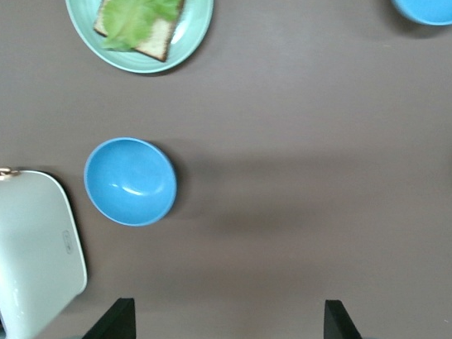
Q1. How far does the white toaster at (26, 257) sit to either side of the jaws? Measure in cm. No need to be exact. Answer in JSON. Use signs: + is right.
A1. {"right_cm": -29}

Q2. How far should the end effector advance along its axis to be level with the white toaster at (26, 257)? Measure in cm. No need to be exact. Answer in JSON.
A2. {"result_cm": 25}

